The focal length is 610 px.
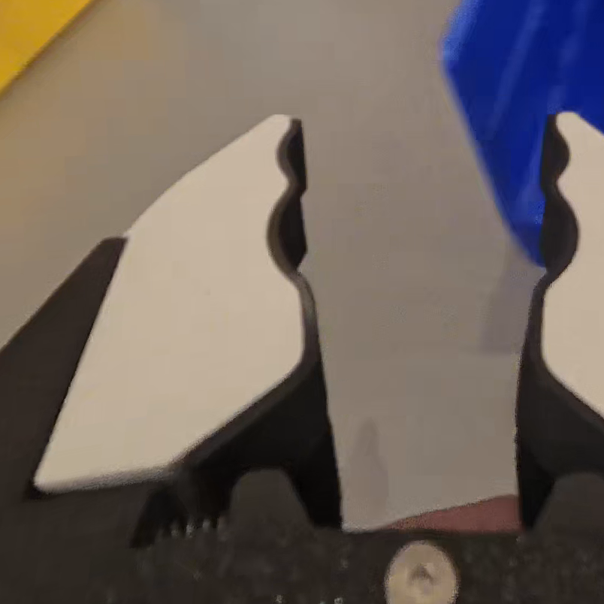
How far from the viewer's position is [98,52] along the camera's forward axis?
1.673 ft

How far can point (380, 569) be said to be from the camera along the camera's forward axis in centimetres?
5.6

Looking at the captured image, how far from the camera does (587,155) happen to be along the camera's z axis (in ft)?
0.324

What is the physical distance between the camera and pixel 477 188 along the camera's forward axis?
23.6 centimetres

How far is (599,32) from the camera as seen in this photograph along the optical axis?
0.641 ft

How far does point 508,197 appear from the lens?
164 mm

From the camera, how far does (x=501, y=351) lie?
0.659 feet
